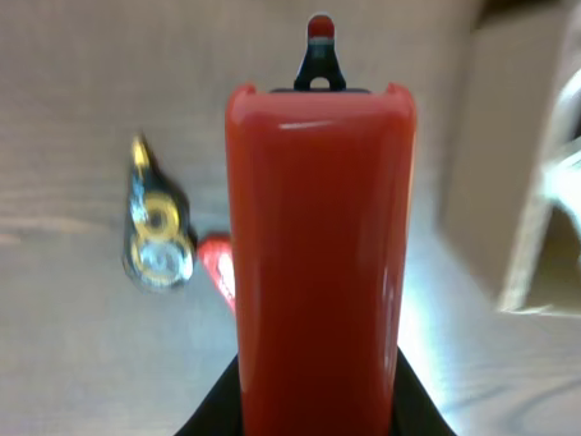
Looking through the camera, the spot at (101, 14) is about 24.9 centimetres away.
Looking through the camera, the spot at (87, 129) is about 27.0 centimetres away.
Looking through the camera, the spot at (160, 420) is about 34.4 centimetres away.
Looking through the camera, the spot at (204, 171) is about 27.8 centimetres away.
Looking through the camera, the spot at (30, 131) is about 27.0 centimetres away.
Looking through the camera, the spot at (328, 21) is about 23.8 centimetres away.
